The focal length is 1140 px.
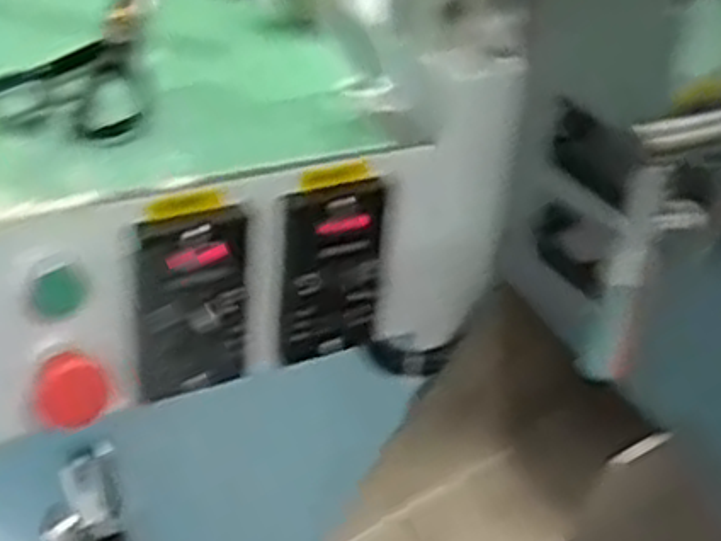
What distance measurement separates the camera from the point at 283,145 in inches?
23.96

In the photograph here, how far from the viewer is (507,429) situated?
70.5 cm

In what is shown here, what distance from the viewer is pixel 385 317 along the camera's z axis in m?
0.67

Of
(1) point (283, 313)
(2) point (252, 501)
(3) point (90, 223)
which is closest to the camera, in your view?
(3) point (90, 223)

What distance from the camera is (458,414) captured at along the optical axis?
0.71m

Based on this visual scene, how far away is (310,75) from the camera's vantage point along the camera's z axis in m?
0.67

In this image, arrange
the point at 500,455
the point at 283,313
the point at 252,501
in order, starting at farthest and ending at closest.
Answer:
the point at 252,501
the point at 500,455
the point at 283,313

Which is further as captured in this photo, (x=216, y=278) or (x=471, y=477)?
(x=471, y=477)

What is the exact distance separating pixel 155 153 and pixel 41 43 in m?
0.13

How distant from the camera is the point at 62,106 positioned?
1.943ft

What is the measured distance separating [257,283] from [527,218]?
0.529 feet

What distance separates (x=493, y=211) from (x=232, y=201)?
15.8 cm

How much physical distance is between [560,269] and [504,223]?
4.2cm

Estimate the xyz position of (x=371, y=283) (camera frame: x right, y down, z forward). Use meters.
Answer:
(0.006, 0.007, 0.616)

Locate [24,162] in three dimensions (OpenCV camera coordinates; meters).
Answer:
(-0.159, -0.051, 0.549)

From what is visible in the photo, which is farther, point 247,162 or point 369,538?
point 369,538

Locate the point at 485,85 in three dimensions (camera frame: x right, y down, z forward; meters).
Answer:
(0.068, -0.100, 0.617)

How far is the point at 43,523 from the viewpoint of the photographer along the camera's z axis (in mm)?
1731

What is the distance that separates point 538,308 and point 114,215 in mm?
257

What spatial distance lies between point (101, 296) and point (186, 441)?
835mm

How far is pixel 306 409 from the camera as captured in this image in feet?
4.17

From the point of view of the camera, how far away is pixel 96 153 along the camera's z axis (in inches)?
22.13

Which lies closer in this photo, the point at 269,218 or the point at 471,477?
the point at 269,218
